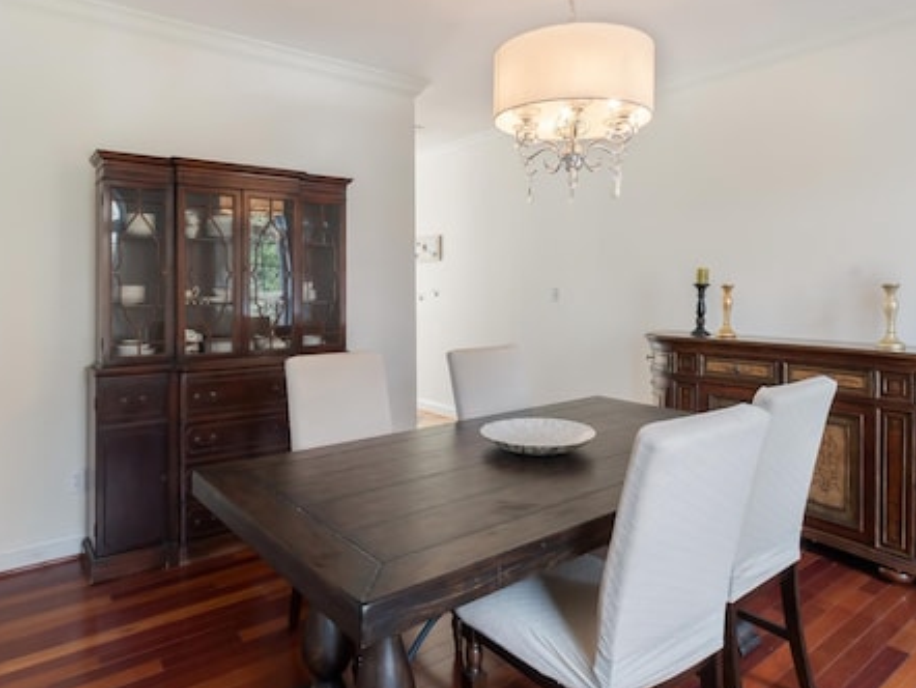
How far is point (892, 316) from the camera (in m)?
2.898
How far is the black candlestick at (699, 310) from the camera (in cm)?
357.6
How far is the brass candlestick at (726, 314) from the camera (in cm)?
344.4
